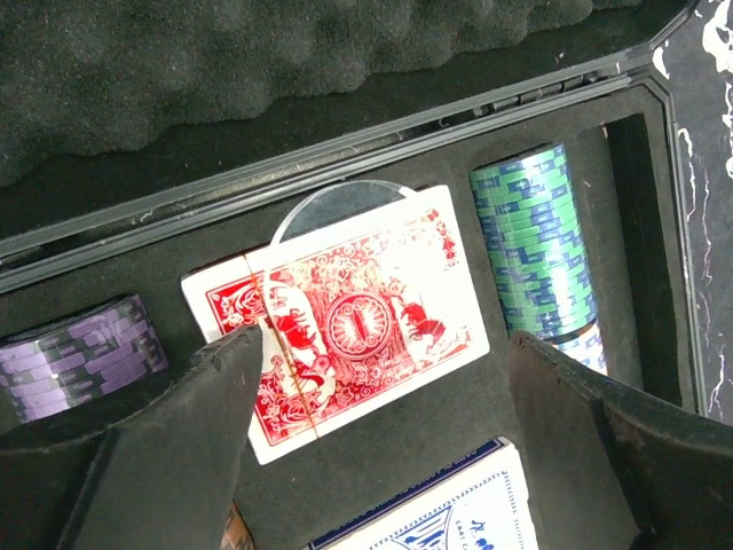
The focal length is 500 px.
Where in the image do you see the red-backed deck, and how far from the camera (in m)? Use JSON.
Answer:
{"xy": [343, 315], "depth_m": 0.159}

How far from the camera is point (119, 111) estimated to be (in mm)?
131

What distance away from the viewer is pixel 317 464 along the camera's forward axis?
17.1 centimetres

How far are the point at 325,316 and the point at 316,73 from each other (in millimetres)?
74

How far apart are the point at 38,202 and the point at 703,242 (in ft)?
1.14

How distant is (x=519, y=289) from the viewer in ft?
0.59

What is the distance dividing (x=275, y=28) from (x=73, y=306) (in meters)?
0.09

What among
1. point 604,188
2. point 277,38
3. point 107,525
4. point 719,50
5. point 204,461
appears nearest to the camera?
point 107,525

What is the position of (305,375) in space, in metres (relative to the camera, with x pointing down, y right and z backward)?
(0.032, -0.019, -0.159)

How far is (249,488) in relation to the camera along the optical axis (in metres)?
0.16

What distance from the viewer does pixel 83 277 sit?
0.457ft

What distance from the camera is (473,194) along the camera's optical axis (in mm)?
178

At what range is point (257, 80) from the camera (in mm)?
142

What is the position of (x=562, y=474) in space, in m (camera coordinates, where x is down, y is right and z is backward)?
(0.042, 0.041, -0.100)

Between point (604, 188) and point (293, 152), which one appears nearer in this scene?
point (293, 152)

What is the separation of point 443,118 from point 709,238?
0.24m

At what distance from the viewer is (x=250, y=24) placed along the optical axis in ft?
0.43

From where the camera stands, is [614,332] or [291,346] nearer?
[291,346]
